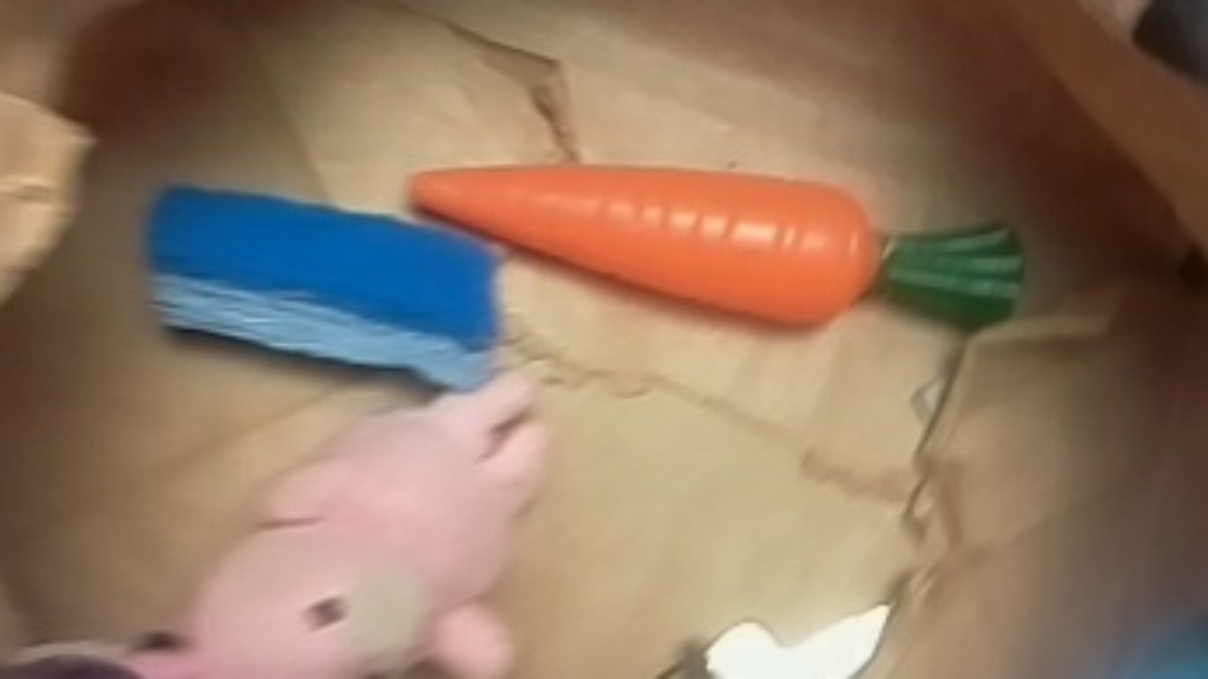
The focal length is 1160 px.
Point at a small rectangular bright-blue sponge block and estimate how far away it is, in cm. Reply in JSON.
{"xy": [281, 274], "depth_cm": 21.8}
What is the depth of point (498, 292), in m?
0.24
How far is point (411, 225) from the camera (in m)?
0.23
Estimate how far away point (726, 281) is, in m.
0.23
